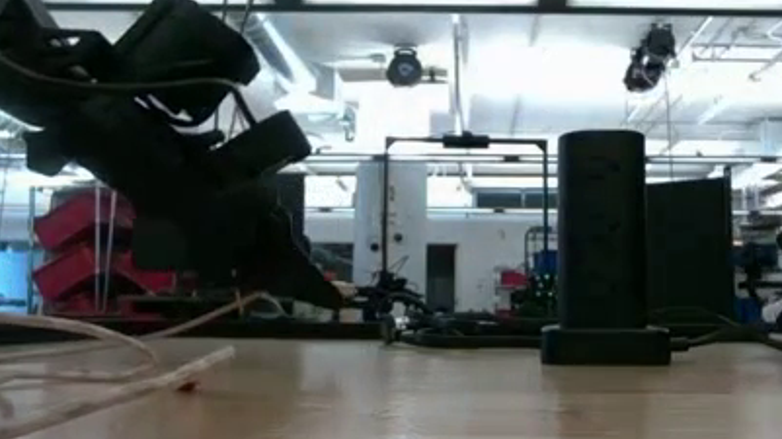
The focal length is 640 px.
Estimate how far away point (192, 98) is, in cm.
42.2
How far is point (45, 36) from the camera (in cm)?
38.6
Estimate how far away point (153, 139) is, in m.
0.407
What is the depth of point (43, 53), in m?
0.385
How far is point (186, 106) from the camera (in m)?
0.449
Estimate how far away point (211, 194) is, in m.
0.415
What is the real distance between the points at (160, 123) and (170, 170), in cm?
3.6
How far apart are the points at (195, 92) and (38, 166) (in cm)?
10.4
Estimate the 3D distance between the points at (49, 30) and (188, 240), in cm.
16.6
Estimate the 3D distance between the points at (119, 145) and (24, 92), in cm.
6.3
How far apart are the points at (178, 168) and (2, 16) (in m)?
0.135
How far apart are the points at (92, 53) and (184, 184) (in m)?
0.094
